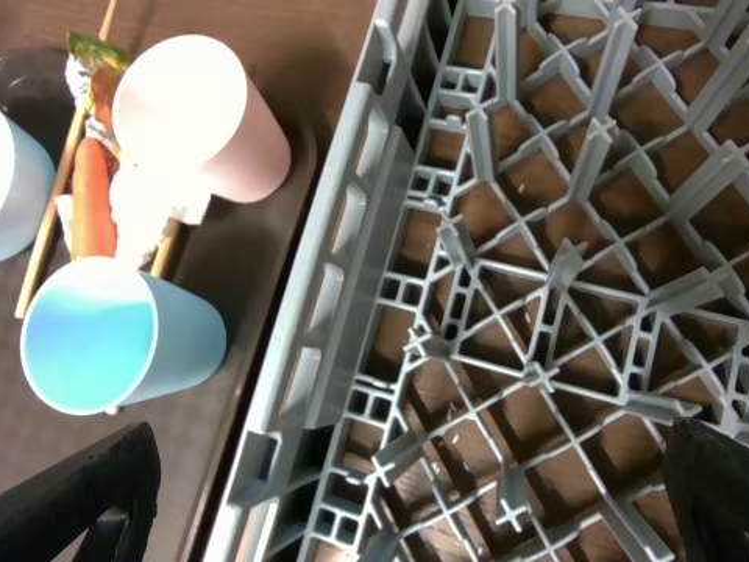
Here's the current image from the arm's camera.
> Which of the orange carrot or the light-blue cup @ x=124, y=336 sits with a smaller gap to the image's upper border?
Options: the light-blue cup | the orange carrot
the orange carrot
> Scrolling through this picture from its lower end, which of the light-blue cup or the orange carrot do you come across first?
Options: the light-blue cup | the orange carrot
the light-blue cup
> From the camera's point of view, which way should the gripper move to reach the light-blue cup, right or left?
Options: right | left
left
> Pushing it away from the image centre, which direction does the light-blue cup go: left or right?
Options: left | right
left
